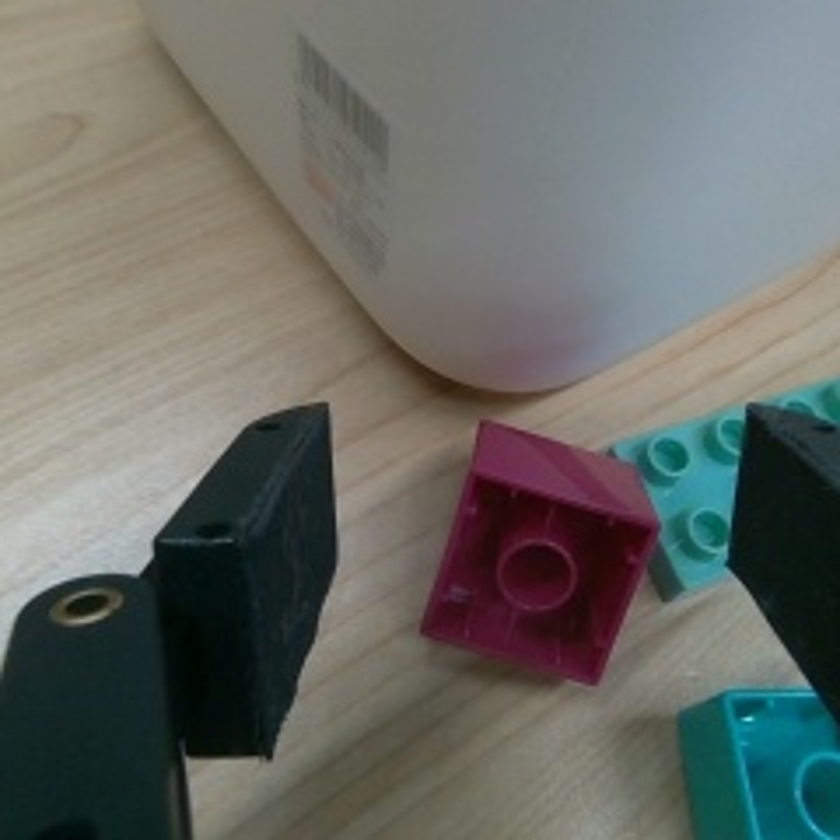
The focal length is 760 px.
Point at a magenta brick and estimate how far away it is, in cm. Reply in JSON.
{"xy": [551, 540], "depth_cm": 12.2}
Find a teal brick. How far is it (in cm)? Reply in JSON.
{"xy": [687, 456], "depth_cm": 14.9}
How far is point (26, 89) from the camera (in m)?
0.185
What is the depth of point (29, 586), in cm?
13.0
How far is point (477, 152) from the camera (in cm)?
10.0
